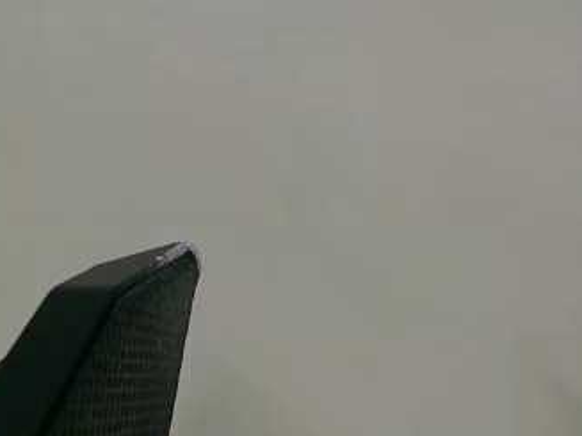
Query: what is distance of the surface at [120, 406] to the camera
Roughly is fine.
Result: 3 inches
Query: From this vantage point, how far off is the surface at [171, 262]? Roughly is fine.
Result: 4 inches
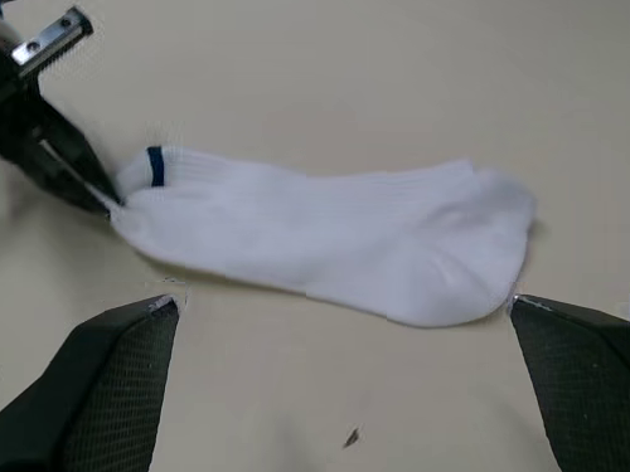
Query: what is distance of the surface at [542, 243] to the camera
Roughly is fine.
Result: 8 inches
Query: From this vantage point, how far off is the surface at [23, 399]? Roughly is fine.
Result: 2 inches
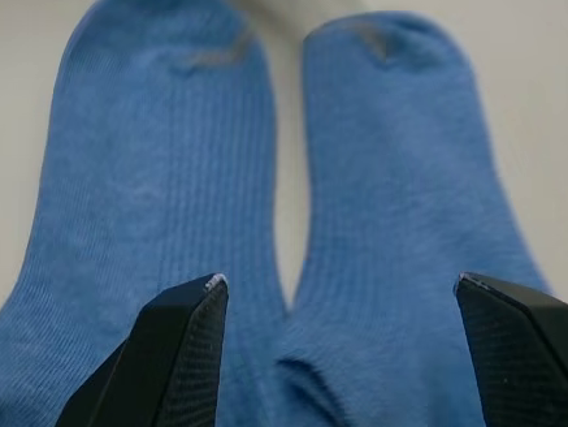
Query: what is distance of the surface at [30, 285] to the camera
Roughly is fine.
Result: 5 inches
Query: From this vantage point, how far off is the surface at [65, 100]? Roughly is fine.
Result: 7 inches
